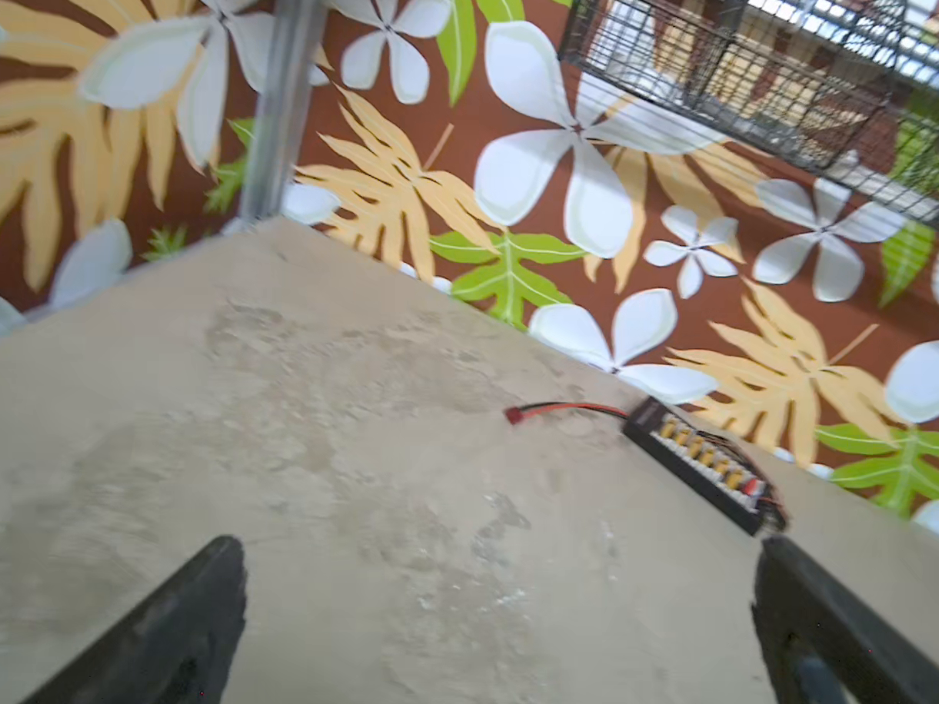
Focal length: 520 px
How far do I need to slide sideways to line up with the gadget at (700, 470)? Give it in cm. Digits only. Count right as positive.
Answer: +18.5
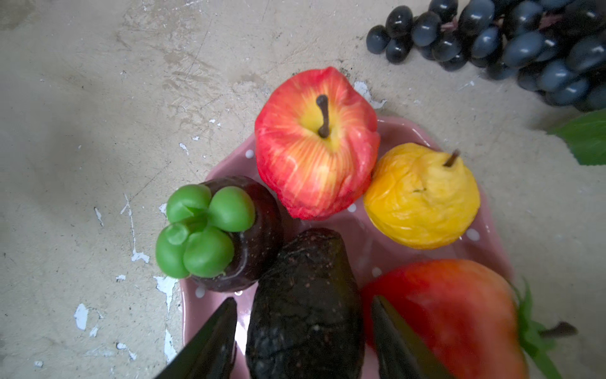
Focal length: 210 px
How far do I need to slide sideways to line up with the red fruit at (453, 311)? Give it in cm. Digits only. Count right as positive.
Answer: +6.3
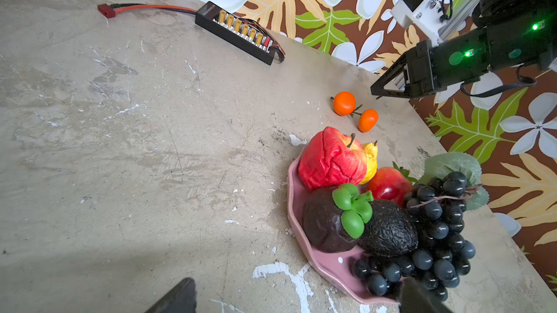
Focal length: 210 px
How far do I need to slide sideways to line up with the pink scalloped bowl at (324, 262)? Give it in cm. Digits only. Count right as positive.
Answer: +2.6
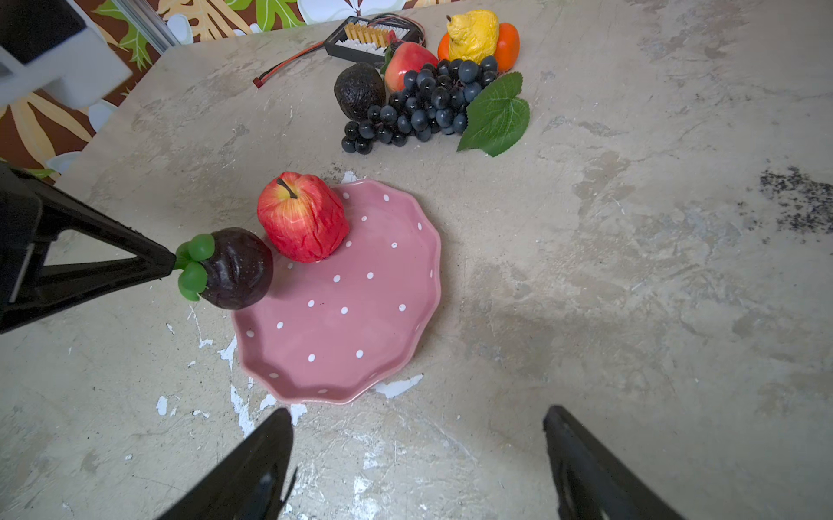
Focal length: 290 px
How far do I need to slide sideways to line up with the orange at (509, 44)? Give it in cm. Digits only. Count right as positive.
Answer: +10.1
